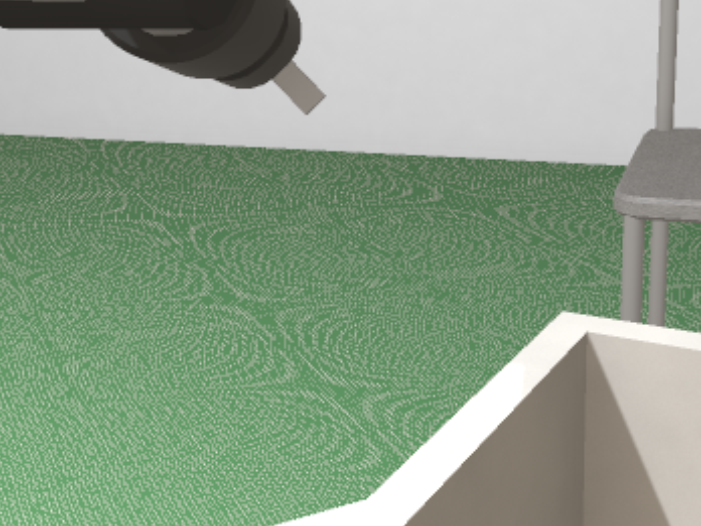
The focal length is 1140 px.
Find the distance between the point at (561, 432) and the camera.
[A] 0.5 m
[B] 1.2 m
[C] 0.8 m
[D] 0.3 m
D
Depth of the point at (438, 260) minus depth of the point at (399, 462)?
[A] 0.9 m
[B] 1.6 m
[C] 0.5 m
[D] 2.8 m
A
Between the point at (488, 311) and the point at (186, 486), what's the distance?
[A] 0.8 m
[B] 1.3 m
A
Camera-to-point at (117, 305) range?
[A] 5.1 m
[B] 2.4 m
[C] 1.7 m
[D] 3.5 m
B
what is distance of the point at (93, 418) to the camera
[A] 3.3 m
[B] 2.0 m
[C] 9.0 m
[D] 5.4 m
B
does the point at (186, 486) exceed 1 m in distance from the camera
[A] No
[B] Yes
B
How far are the point at (117, 305) and the point at (399, 462) from each other?
[A] 0.9 m
[B] 0.6 m
A
